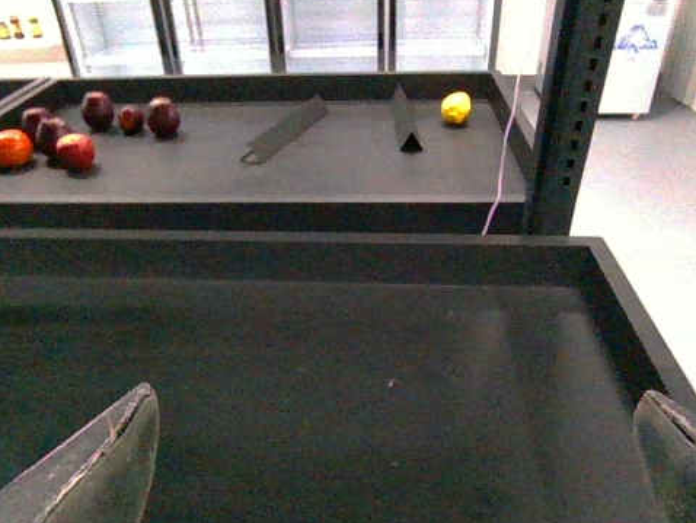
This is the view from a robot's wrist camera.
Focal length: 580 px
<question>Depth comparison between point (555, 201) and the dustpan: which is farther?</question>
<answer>I'd need a view that shows the dustpan, and this one doesn't.</answer>
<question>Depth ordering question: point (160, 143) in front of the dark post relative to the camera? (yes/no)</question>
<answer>no</answer>
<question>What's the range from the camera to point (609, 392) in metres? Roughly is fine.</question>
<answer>0.65 m</answer>
